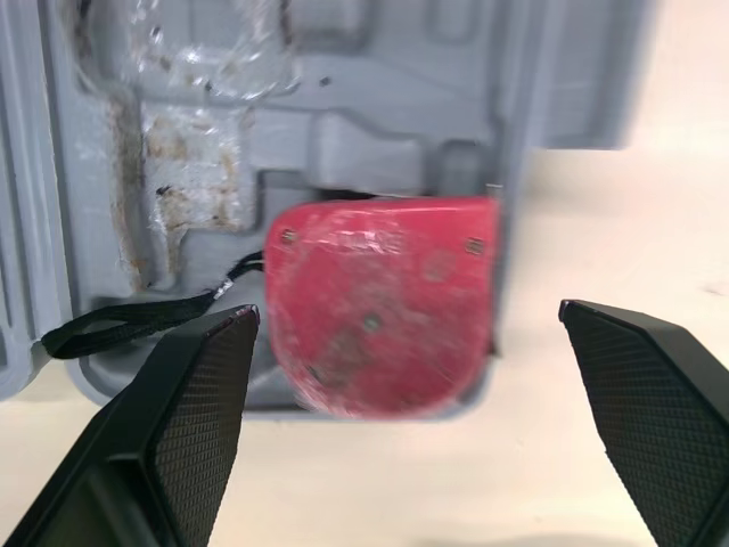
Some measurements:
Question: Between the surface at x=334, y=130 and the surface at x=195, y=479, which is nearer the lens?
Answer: surface at x=195, y=479

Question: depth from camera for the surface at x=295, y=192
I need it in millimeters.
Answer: 134

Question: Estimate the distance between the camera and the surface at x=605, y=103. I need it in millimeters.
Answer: 115

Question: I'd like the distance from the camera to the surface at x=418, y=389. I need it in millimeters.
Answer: 122

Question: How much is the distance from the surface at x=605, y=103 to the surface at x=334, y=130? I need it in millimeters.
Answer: 73

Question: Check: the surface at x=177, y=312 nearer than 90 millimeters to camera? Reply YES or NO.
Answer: NO

